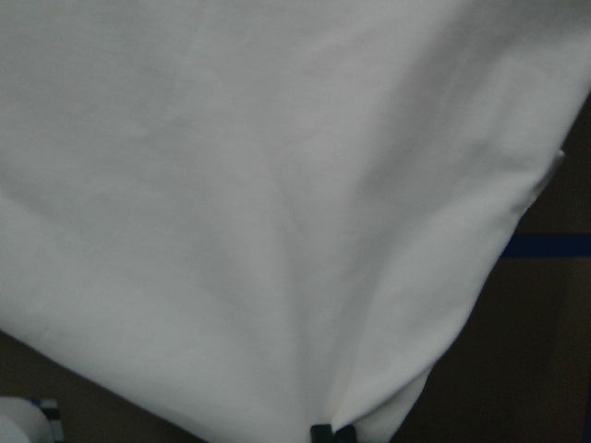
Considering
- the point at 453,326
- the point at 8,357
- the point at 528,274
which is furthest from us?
the point at 8,357

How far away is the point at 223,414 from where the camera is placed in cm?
17.1

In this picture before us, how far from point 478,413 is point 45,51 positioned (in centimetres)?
24.7

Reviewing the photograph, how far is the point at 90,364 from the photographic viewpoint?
183 millimetres

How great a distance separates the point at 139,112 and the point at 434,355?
15.0 centimetres

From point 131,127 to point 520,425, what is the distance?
21.8cm

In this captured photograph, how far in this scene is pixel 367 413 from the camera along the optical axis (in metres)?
0.151

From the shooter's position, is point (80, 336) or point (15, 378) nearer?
point (80, 336)

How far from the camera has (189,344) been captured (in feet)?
0.581

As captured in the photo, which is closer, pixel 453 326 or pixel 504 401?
pixel 453 326

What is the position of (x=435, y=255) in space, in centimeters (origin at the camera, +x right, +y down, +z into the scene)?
(5.1, 1.3, 15.6)

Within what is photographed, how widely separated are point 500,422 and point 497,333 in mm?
44

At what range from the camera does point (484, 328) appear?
7.31 inches

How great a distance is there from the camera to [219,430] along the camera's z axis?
0.564ft

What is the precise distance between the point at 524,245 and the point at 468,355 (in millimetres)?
54

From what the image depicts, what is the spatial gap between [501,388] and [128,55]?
21.6 cm

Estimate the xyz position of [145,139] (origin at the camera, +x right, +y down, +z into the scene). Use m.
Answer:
(-0.064, -0.034, 0.181)

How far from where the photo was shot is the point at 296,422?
16.2 centimetres

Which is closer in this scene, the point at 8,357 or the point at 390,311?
the point at 390,311

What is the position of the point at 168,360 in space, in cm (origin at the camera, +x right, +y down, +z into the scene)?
(-5.3, 5.8, 17.7)

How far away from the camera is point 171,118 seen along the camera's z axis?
178mm

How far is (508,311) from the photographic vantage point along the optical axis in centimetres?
18.4

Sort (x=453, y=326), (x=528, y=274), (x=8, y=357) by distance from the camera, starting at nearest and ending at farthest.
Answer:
(x=453, y=326)
(x=528, y=274)
(x=8, y=357)
